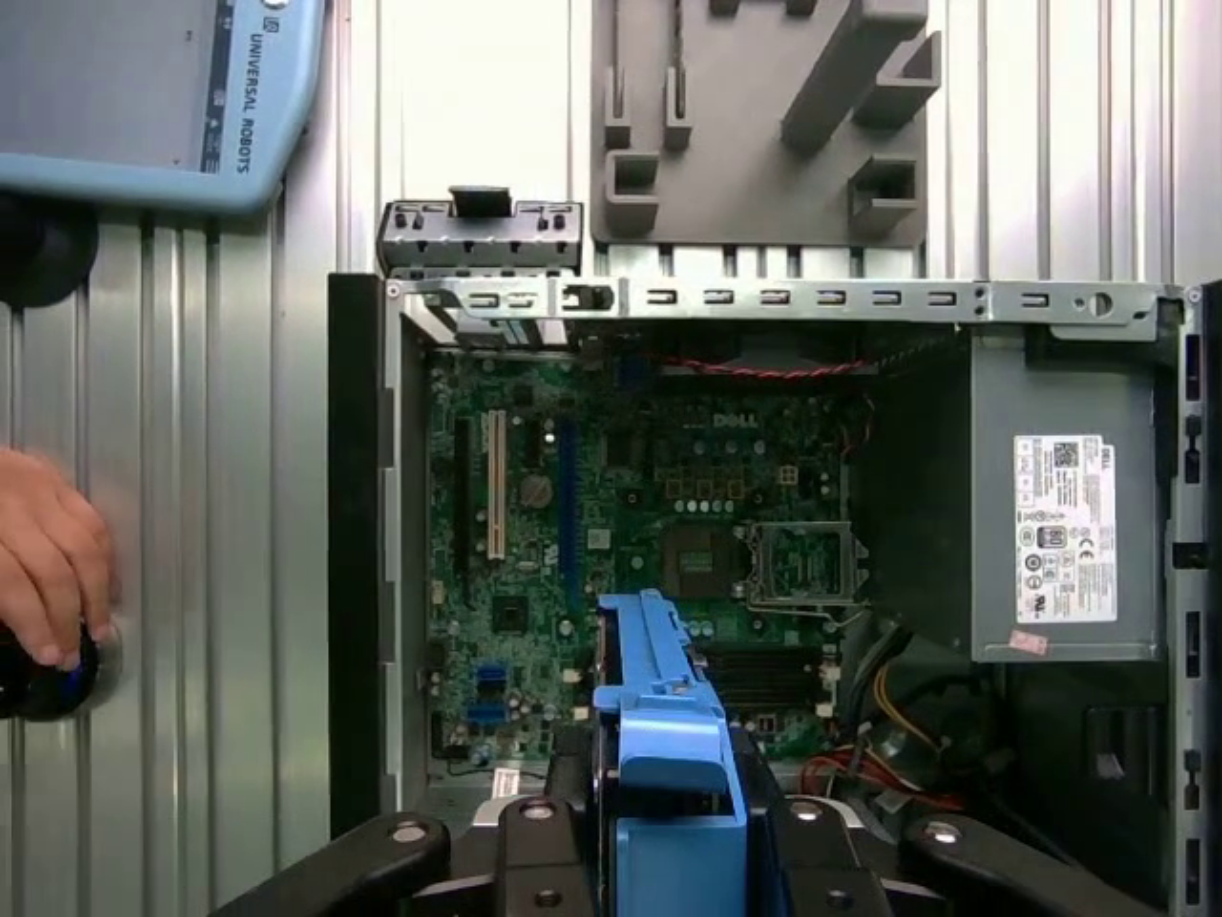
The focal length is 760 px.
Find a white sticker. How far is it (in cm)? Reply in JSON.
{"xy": [1062, 472], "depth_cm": 31.0}
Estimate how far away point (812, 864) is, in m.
0.097
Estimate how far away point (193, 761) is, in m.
0.456
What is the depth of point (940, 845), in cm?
10.2
